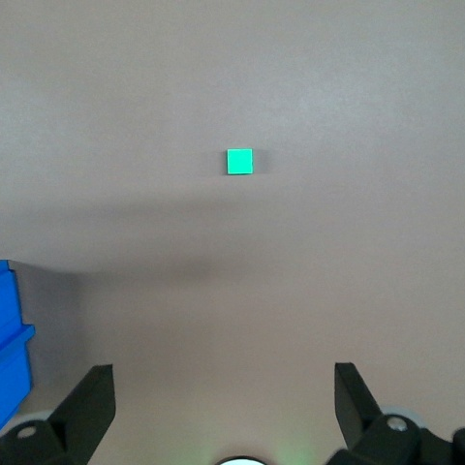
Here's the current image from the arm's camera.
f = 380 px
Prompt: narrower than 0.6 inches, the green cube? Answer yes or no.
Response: no

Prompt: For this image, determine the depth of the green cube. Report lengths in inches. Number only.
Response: 21.6

